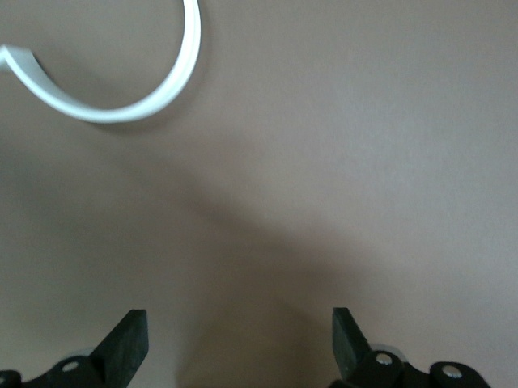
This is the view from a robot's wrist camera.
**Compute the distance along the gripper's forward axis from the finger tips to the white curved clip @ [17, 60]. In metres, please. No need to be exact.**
Around 0.10 metres to go.

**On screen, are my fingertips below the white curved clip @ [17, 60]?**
Yep.

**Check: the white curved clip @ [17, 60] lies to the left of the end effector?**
Yep

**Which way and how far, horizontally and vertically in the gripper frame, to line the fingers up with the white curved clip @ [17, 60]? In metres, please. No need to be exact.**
Go 0.19 metres to the left and 0.17 metres up.

